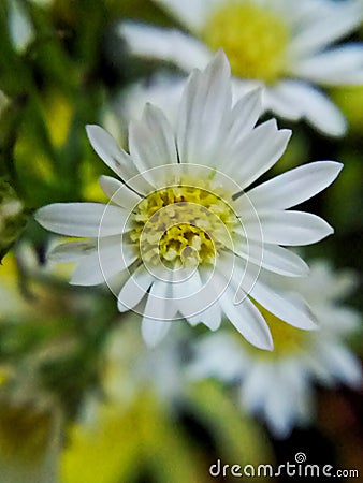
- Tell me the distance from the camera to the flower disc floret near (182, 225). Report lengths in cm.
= 5.2
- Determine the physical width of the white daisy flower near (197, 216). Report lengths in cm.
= 1.4
